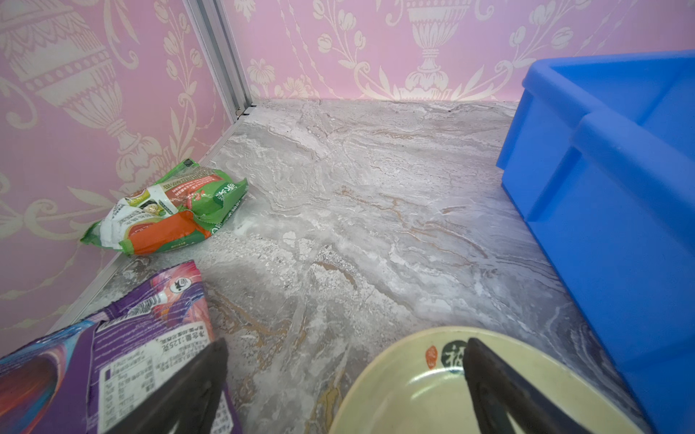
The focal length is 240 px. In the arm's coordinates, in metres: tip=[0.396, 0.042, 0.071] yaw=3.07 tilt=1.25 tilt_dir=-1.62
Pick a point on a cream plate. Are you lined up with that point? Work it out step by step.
Cream plate: pixel (413, 375)
Where the gripper would land if lowered vertically: (347, 391)
Error right in the picture ≈ 0.036 m
Error up in the picture ≈ 0.005 m
Picture right, in the arm's axes = (cos(yaw), sin(yaw)) = (cos(3.07), sin(3.07)) = (-0.997, 0.072)
Picture up, in the arm's axes = (-sin(yaw), cos(yaw)) = (-0.072, -0.997)
Move = error right × picture right + error up × picture up = 0.036 × (-0.997, 0.072) + 0.005 × (-0.072, -0.997) = (-0.036, -0.002) m
Goal = tip + move = (0.396, 0.042) + (-0.036, -0.002) = (0.360, 0.040) m
Length of the move = √((-0.036)² + (-0.002)²) = 0.036 m
Lined up (within 0.02 m)? 0.036 ≥ 0.02, so no
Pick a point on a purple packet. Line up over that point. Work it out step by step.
Purple packet: pixel (151, 319)
Where the gripper would land if lowered vertically: (347, 391)
Error right in the picture ≈ -0.111 m
Error up in the picture ≈ 0.028 m
Picture right, in the arm's axes = (cos(yaw), sin(yaw)) = (cos(3.07), sin(3.07)) = (-0.997, 0.072)
Picture up, in the arm's axes = (-sin(yaw), cos(yaw)) = (-0.072, -0.997)
Move = error right × picture right + error up × picture up = -0.111 × (-0.997, 0.072) + 0.028 × (-0.072, -0.997) = (0.109, -0.036) m
Goal = tip + move = (0.396, 0.042) + (0.109, -0.036) = (0.505, 0.006) m
Length of the move = √(0.109² + (-0.036)²) = 0.115 m
Lined up before moving (within 0.02 m)? 0.115 ≥ 0.02, so no
